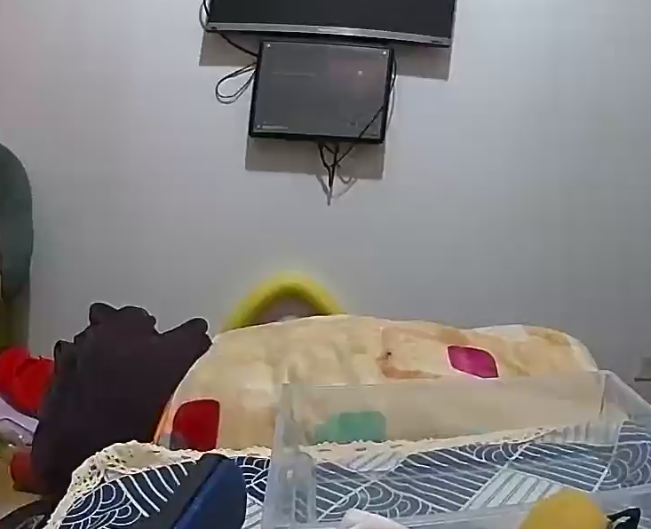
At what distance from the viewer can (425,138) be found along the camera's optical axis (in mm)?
1615

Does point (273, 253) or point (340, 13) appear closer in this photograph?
point (340, 13)

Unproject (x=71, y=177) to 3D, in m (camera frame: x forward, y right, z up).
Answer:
(1.634, -0.843, 0.283)

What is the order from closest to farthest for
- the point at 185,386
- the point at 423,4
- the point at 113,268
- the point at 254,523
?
the point at 254,523 → the point at 185,386 → the point at 423,4 → the point at 113,268

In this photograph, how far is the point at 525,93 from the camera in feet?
5.202

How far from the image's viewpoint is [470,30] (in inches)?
61.27

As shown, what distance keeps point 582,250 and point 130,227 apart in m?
1.471

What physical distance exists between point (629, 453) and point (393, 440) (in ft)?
0.592

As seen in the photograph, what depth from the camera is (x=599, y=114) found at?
159.0cm

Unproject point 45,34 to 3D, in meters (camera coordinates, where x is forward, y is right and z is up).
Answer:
(1.556, -0.991, 0.760)

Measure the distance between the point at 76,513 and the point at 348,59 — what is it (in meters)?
1.406

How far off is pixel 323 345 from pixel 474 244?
0.938 metres

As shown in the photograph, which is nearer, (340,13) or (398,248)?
(340,13)

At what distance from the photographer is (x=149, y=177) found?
1.640m

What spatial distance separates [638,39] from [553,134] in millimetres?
491

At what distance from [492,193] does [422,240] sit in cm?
26.6

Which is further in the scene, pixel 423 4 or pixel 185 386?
pixel 423 4

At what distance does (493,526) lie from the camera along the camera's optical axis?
234 mm

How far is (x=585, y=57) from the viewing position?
1.559 metres

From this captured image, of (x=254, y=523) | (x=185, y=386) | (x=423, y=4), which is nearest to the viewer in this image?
(x=254, y=523)

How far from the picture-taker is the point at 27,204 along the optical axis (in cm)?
156.9

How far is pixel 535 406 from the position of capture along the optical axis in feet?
1.282

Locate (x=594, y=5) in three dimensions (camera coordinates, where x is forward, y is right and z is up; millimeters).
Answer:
(1528, 840, 899)
